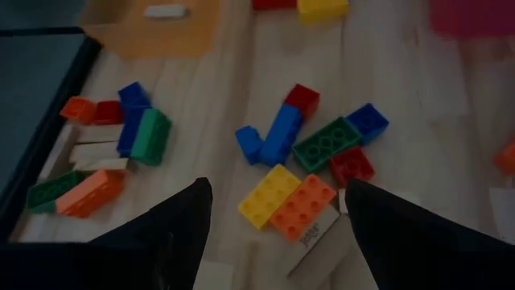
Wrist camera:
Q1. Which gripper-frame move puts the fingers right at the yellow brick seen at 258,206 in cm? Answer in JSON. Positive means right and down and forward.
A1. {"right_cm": -1.1, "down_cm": 8.8, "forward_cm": 12.6}

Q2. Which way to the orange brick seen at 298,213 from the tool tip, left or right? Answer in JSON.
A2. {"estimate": "right"}

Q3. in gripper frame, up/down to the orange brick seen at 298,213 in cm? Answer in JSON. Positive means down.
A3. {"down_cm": 8.8}

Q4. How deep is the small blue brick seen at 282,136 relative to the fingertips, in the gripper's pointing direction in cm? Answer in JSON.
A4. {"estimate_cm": 16.2}

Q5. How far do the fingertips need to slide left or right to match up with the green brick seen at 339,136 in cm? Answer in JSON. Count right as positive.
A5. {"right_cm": 7.3}

